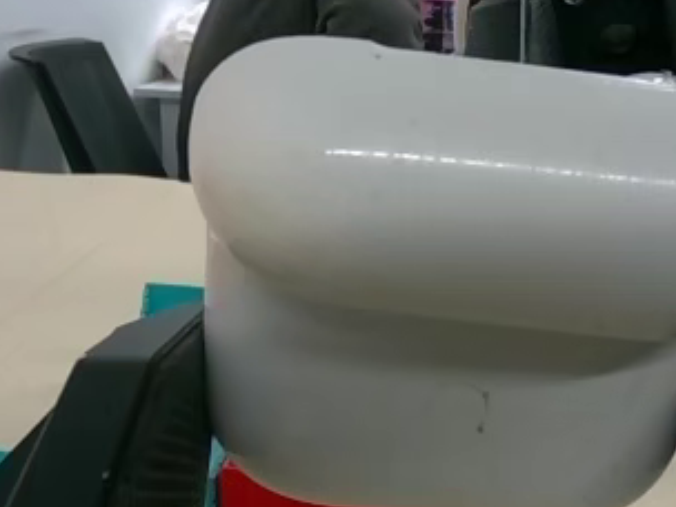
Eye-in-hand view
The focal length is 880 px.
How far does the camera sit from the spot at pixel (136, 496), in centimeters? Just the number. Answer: 6.9
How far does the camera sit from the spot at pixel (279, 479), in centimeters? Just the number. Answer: 9.1
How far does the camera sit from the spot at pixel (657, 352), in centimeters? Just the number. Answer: 8.2
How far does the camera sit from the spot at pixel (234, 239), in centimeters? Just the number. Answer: 7.7
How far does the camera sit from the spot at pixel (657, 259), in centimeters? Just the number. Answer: 7.1
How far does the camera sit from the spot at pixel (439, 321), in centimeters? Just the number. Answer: 8.1
